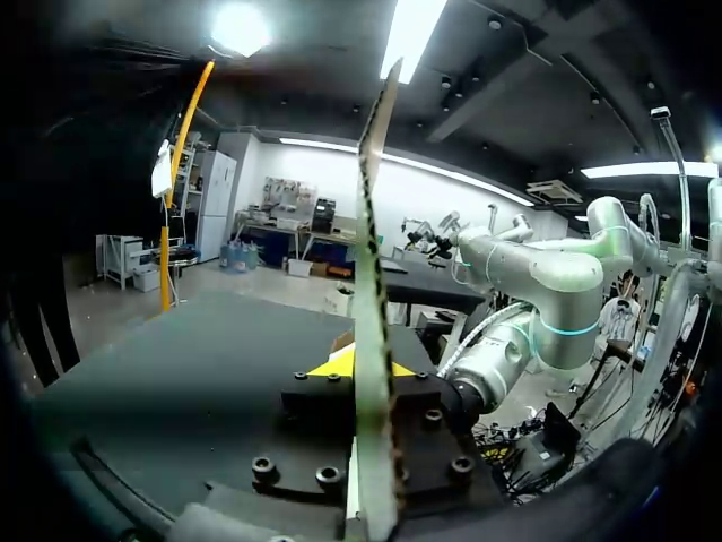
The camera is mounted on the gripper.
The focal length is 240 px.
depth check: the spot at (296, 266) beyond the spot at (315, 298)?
yes
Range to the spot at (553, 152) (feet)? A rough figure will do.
10 feet
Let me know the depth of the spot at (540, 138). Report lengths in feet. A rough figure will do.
9 feet
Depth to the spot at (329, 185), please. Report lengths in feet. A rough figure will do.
15 feet
